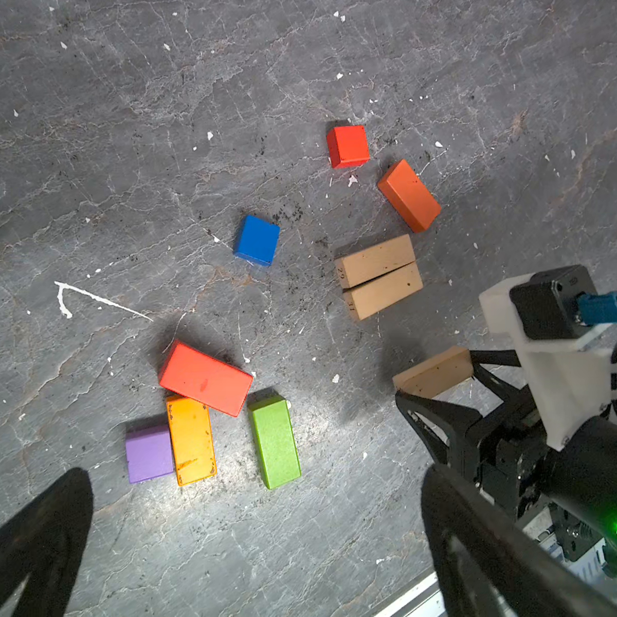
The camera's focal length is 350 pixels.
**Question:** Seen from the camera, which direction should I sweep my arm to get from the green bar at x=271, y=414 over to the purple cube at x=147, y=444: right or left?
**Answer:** Left

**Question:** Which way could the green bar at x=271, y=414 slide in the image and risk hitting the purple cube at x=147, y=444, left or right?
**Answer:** Left

